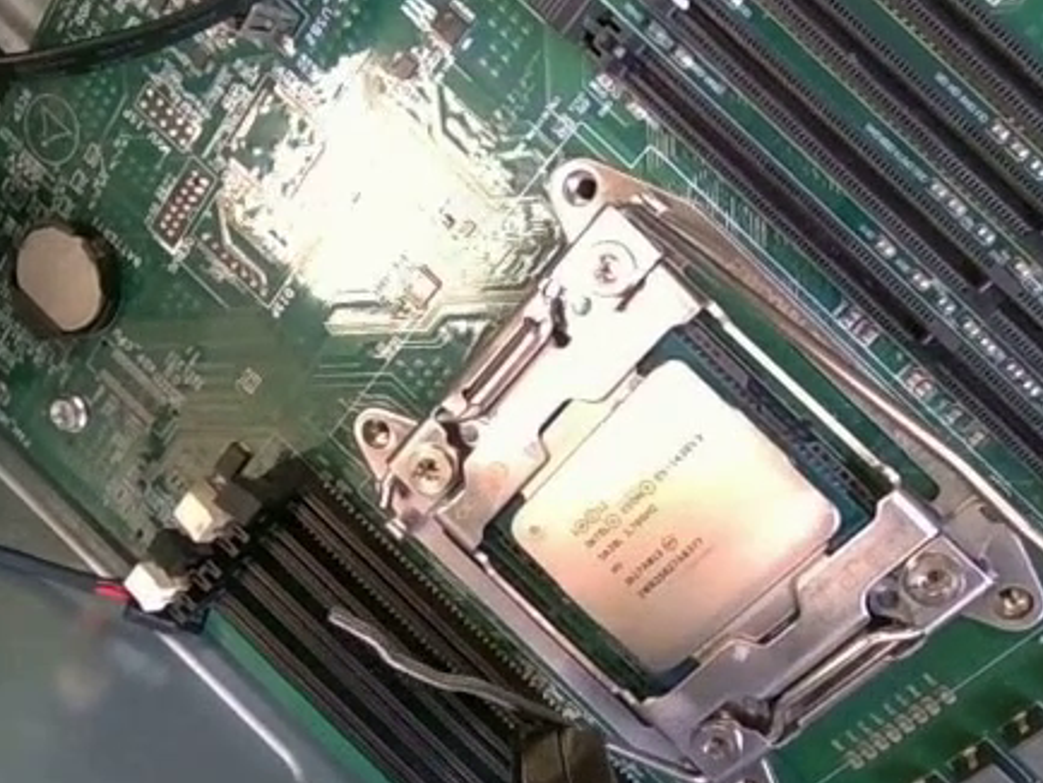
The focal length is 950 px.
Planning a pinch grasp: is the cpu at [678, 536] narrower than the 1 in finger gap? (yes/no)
no
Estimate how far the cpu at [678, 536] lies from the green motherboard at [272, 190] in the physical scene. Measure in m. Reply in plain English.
Measured in 3D, the distance from the green motherboard at [272, 190] to the cpu at [678, 536] is 0.093 m.
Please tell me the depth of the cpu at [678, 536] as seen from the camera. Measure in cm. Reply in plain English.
From the lens, the cpu at [678, 536] is about 15.3 cm away.
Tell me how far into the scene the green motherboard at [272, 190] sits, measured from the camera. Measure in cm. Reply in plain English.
Along the camera's viewing axis, the green motherboard at [272, 190] is 16.7 cm out.
